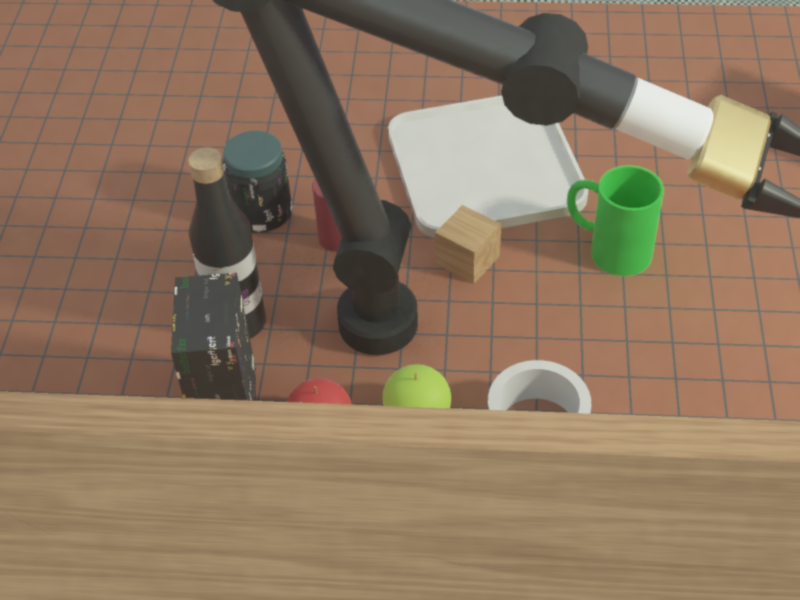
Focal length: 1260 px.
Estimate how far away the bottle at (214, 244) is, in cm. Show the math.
Real size ≈ 5.8 cm
Edges: (192, 249), (252, 238)
Apparent size = sqrt((252 - 192)^2 + (249 - 238)^2) = 61 px
Distance from the camera = focal length * real size / apparent size = 1260 * 5.8 / 61 = 119.8 cm
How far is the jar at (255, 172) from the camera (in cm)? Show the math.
Real size ≈ 11.1 cm
Edges: (250, 131), (264, 231)
Apparent size = sqrt((264 - 250)^2 + (231 - 131)^2) = 101 px
Distance from the camera = focal length * real size / apparent size = 1260 * 11.1 / 101 = 138.5 cm
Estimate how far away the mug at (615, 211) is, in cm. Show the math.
Real size ≈ 11.4 cm
Edges: (615, 168), (615, 274)
Apparent size = 274 - 168 = 106 px
Distance from the camera = focal length * real size / apparent size = 1260 * 11.4 / 106 = 135.5 cm
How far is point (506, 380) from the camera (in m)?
1.208
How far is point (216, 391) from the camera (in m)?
1.160
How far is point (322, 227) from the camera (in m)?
1.366
